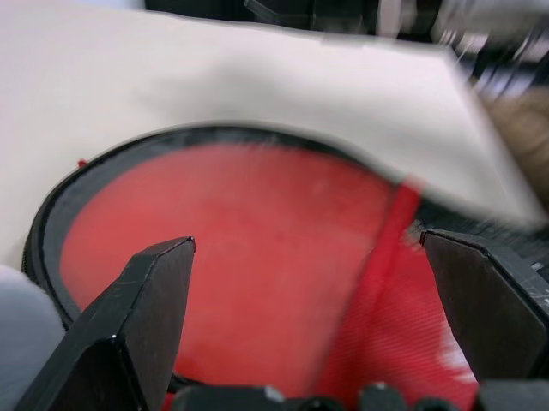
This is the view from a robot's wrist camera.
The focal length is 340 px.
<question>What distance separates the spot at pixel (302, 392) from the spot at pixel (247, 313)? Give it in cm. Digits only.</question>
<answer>3.7</answer>
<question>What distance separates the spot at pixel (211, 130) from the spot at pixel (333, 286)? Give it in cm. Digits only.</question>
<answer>13.6</answer>
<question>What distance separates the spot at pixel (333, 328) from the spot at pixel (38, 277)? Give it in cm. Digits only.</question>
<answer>12.1</answer>
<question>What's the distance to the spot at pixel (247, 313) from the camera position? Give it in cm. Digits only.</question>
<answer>14.2</answer>
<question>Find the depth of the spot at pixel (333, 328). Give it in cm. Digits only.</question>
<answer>13.8</answer>
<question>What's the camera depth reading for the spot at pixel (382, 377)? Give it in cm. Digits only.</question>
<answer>12.2</answer>
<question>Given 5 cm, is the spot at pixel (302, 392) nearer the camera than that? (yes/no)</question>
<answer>no</answer>
